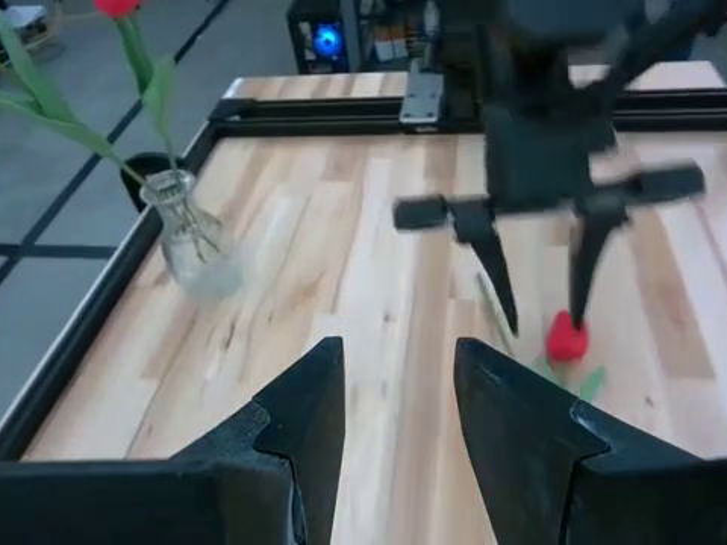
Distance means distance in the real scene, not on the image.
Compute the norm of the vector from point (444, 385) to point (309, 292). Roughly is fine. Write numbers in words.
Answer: one hundred seventy-four millimetres
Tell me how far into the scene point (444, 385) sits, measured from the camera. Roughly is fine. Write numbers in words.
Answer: four hundred twenty-seven millimetres
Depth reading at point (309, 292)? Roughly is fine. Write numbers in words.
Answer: five hundred seventeen millimetres
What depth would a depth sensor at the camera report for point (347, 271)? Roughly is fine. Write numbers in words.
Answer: five hundred thirty-two millimetres
